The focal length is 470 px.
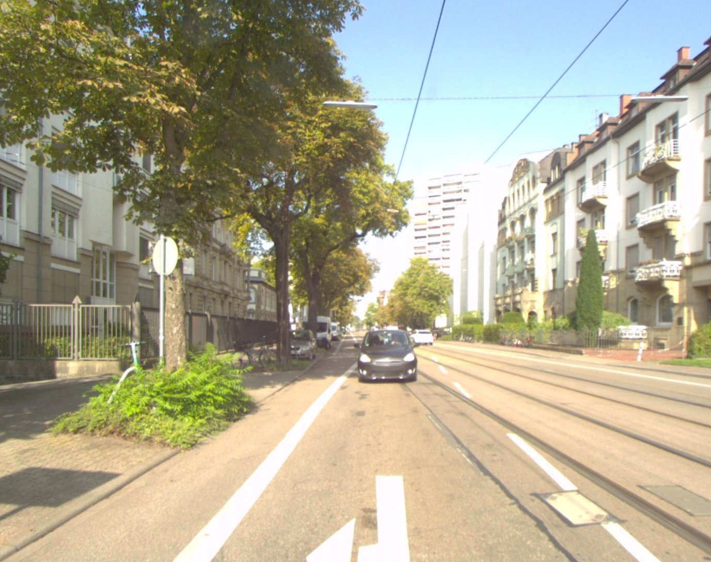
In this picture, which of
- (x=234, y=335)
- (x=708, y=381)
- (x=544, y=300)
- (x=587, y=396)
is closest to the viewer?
(x=587, y=396)

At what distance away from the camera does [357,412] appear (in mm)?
8872

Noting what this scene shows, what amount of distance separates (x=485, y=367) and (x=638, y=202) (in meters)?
21.7

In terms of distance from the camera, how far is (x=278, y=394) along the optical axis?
472 inches

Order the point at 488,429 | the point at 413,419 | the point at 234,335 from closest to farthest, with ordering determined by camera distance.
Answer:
the point at 488,429 < the point at 413,419 < the point at 234,335

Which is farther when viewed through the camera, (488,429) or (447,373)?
(447,373)

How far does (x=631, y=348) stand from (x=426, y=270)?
47.5 metres

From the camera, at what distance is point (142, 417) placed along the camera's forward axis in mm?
6638

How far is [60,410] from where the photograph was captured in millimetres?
8654

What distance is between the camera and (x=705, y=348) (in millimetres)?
21756

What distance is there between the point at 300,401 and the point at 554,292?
39830mm

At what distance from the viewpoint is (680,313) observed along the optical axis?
2700cm

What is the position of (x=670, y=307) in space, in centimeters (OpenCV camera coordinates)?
(1965, 170, 2895)

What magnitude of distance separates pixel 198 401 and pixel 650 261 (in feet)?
95.8

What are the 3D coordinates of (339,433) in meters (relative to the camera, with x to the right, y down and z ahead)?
(-0.25, 2.44, 7.26)

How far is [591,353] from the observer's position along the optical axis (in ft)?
85.9

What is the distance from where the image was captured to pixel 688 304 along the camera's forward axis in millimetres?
26492

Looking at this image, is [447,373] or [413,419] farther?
[447,373]

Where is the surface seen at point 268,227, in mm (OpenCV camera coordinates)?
(-3309, -1952, 18379)

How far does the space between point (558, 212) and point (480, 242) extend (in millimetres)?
31580

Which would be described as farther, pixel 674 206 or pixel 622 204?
pixel 622 204

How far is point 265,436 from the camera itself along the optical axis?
7.26 m

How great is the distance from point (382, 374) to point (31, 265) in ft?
48.9
